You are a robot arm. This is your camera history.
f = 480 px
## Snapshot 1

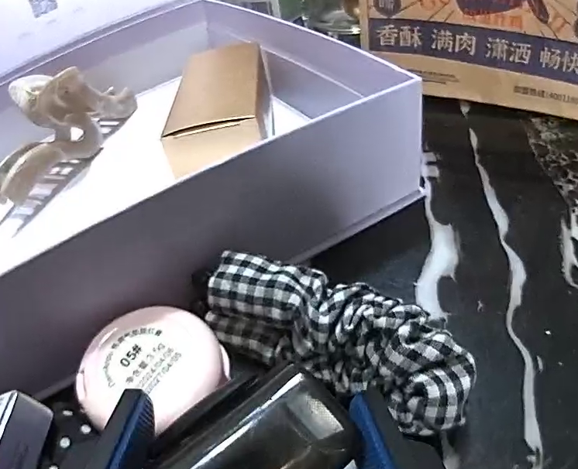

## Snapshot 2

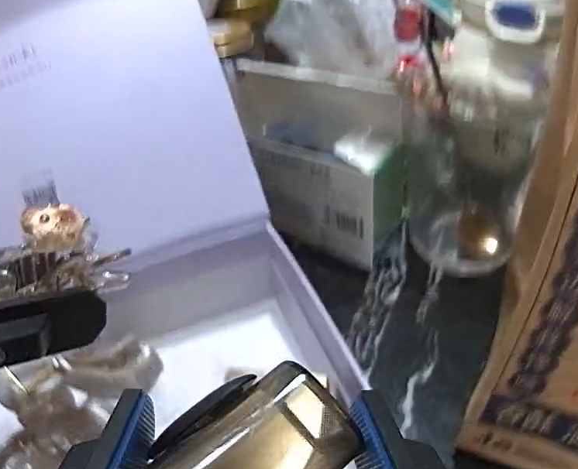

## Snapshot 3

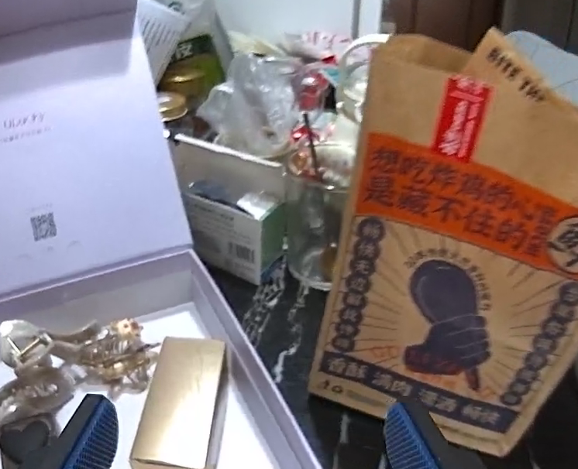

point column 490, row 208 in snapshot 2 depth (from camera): 0.290 metres
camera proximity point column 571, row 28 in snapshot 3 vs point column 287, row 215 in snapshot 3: point column 287, row 215 in snapshot 3
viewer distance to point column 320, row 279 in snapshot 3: 0.429 metres
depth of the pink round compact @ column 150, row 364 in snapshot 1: 0.139 metres
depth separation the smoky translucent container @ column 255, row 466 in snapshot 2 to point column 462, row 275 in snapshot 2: 0.193 metres
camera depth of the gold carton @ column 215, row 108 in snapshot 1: 0.212 metres
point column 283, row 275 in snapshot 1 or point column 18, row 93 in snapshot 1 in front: point column 283, row 275 in snapshot 1
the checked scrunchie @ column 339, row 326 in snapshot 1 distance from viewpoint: 0.136 metres
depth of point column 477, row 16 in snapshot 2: 0.285 metres
